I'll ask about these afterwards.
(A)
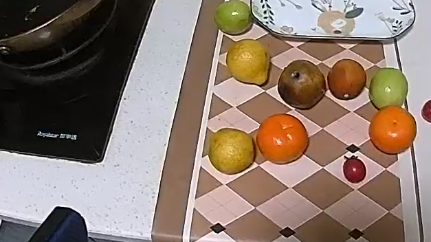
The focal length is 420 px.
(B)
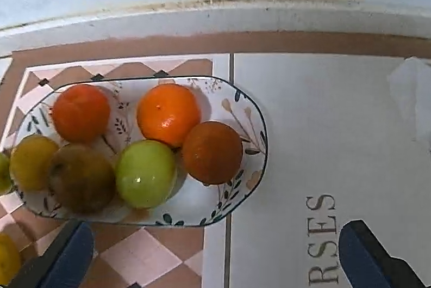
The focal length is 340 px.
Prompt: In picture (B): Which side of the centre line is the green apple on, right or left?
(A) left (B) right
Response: (A) left

